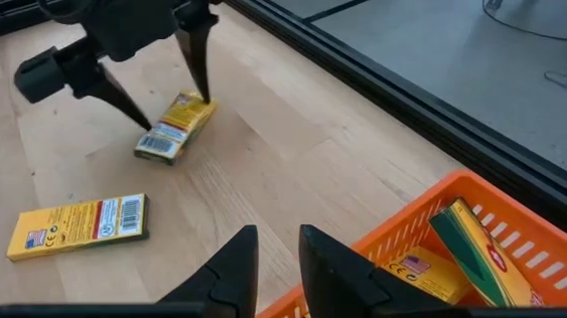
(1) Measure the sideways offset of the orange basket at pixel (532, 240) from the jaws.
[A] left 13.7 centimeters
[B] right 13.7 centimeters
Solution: [B] right 13.7 centimeters
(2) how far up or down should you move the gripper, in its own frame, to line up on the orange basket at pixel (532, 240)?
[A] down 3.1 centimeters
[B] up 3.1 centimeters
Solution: [A] down 3.1 centimeters
